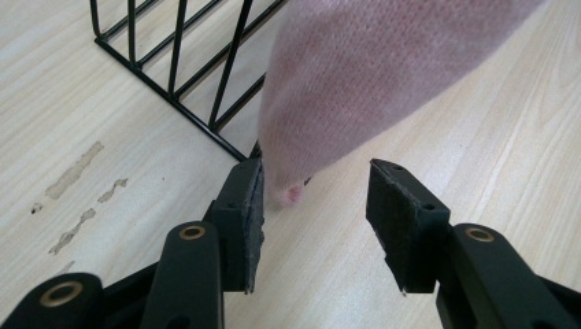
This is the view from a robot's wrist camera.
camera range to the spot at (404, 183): 0.085 m.
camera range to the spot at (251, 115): 0.190 m.
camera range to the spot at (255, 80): 0.197 m.
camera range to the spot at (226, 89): 0.193 m.
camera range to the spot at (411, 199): 0.076 m.
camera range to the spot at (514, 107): 0.213 m.
